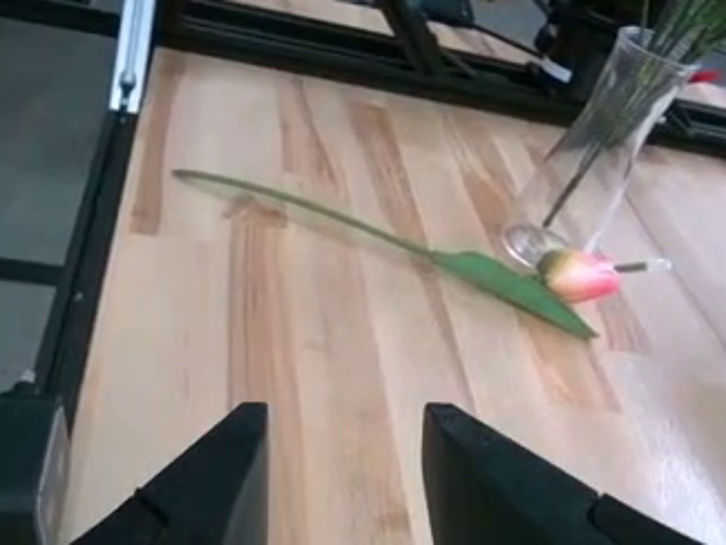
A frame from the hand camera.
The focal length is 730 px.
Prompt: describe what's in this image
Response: A pink and yellow tulip with a long green stem lies on a table beside a clear vase holding green stems, with two dark gripper fingers at the bottom edge.

Prompt: What distance is the spot at (115, 354) from the camera at?
Response: It's 31.9 centimetres away.

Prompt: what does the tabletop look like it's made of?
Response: Light-coloured wood

Prompt: Find the depth of the pink tulip at (581, 273).
Response: About 43.0 centimetres.

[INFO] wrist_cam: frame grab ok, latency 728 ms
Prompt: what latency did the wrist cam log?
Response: The wrist cam logged a latency of 728 ms.

Prompt: Is it the case that the spot at (532, 541) lies farther from the camera than the spot at (443, 351)? Reply YES or NO.
Response: NO

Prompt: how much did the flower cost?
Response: Can't tell from the photo

Prompt: is the spot at (644, 128) behind the spot at (27, 235) depth-wise
Reply YES or NO.
Response: NO

